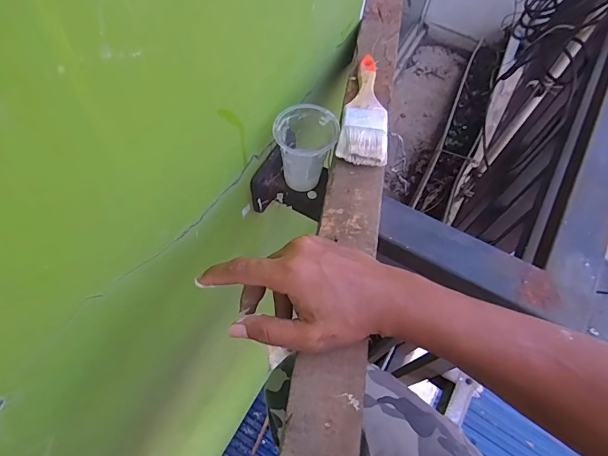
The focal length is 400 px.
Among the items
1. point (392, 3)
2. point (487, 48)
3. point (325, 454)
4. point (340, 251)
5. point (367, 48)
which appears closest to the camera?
point (325, 454)

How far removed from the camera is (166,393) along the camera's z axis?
0.653 m

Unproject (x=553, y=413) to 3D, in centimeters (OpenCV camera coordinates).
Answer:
(17.6, 13.1, 28.9)

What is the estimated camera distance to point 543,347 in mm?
288

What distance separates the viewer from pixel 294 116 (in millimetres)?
469

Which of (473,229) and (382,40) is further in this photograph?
(473,229)

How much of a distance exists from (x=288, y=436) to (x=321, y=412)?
0.098ft

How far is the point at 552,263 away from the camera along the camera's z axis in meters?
0.488

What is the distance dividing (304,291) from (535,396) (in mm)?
179

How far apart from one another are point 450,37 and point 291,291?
7.219 ft

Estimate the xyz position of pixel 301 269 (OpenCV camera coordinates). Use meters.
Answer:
(-0.002, 0.031, 0.292)

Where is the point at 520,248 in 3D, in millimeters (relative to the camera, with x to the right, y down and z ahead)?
(331, 32, 638)

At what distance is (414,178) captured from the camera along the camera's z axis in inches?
70.80

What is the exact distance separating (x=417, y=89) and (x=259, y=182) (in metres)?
1.829

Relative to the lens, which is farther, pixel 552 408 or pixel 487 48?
pixel 487 48

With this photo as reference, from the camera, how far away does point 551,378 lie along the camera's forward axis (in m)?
0.278

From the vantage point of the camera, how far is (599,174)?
21.43 inches

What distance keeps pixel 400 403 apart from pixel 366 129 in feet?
1.025

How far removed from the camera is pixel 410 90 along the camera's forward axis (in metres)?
2.092

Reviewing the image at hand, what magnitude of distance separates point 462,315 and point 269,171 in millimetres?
296

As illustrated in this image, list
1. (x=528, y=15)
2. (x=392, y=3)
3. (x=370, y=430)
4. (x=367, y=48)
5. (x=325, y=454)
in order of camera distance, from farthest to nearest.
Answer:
(x=528, y=15), (x=392, y=3), (x=367, y=48), (x=370, y=430), (x=325, y=454)

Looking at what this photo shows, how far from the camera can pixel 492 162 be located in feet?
4.367

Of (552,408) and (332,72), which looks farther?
(332,72)
